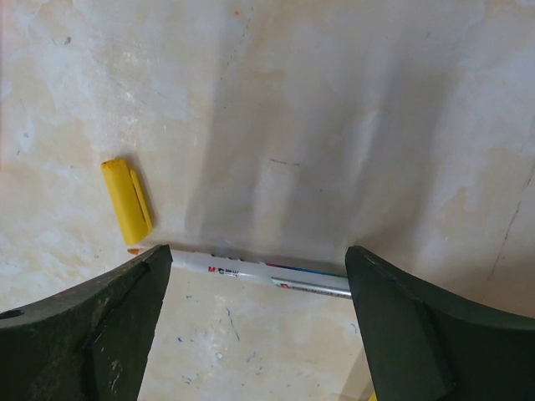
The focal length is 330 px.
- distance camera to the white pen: 6.3 in
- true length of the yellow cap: 1.6 in
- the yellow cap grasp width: 0.6 in
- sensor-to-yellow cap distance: 6.0 in
